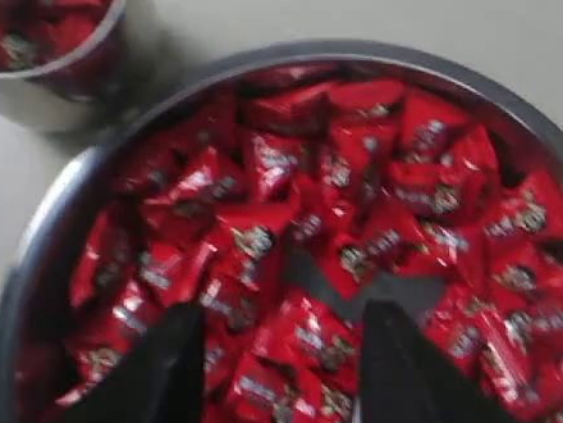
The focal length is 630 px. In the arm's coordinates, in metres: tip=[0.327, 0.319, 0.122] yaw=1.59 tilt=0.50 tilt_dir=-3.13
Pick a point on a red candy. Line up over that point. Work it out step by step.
Red candy: pixel (434, 121)
Spot straight below the gripper: (277, 307)
Error right in the image ≈ 0.060 m
Error up in the image ≈ 0.074 m
Image right, in the arm's axes = (cos(yaw), sin(yaw)) = (cos(1.59), sin(1.59)) = (-0.019, 1.000)
Image up, in the arm's axes = (-sin(yaw), cos(yaw)) = (-1.000, -0.019)
Move = error right * image right + error up * image up = 0.060 * (-0.019, 1.000) + 0.074 * (-1.000, -0.019) = (-0.075, 0.059) m
New position = tip + move = (0.327, 0.319) + (-0.075, 0.059) = (0.252, 0.378) m
Distance to move = sqrt((-0.075)^2 + 0.059^2) = 0.095 m
Lined up before the move (within 0.02 m)? 0.095 >= 0.02, so no
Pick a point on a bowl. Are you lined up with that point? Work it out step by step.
Bowl: pixel (32, 314)
Spot straight below the gripper: (277, 307)
Error right in the image ≈ -0.085 m
Error up in the image ≈ -0.002 m
Image right, in the arm's axes = (cos(yaw), sin(yaw)) = (cos(1.59), sin(1.59)) = (-0.019, 1.000)
Image up, in the arm's axes = (-sin(yaw), cos(yaw)) = (-1.000, -0.019)
Move = error right * image right + error up * image up = -0.085 * (-0.019, 1.000) + (-0.002) * (-1.000, -0.019) = (0.004, -0.085) m
New position = tip + move = (0.327, 0.319) + (0.004, -0.085) = (0.331, 0.234) m
Distance to move = sqrt(0.004^2 + (-0.085)^2) = 0.085 m
Lined up (within 0.02 m)? 0.085 >= 0.02, so no
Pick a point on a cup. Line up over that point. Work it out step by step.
Cup: pixel (64, 95)
Spot straight below the gripper: (277, 307)
Error right in the image ≈ -0.071 m
Error up in the image ≈ 0.070 m
Image right, in the arm's axes = (cos(yaw), sin(yaw)) = (cos(1.59), sin(1.59)) = (-0.019, 1.000)
Image up, in the arm's axes = (-sin(yaw), cos(yaw)) = (-1.000, -0.019)
Move = error right * image right + error up * image up = -0.071 * (-0.019, 1.000) + 0.070 * (-1.000, -0.019) = (-0.069, -0.072) m
New position = tip + move = (0.327, 0.319) + (-0.069, -0.072) = (0.258, 0.247) m
Distance to move = sqrt((-0.069)^2 + (-0.072)^2) = 0.100 m
Lined up before the move (within 0.02 m)? 0.100 >= 0.02, so no
